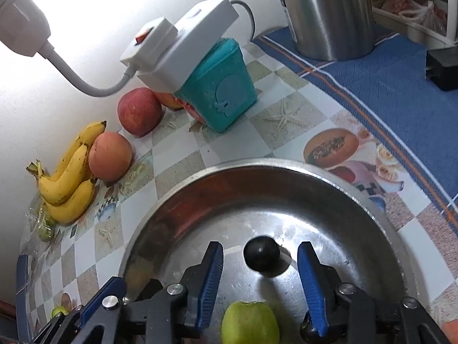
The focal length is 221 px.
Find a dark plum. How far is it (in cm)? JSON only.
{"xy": [262, 253], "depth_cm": 14.1}
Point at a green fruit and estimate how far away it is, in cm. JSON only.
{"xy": [250, 336], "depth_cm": 11.0}
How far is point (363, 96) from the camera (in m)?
0.20
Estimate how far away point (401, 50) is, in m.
0.22
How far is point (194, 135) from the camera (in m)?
0.26
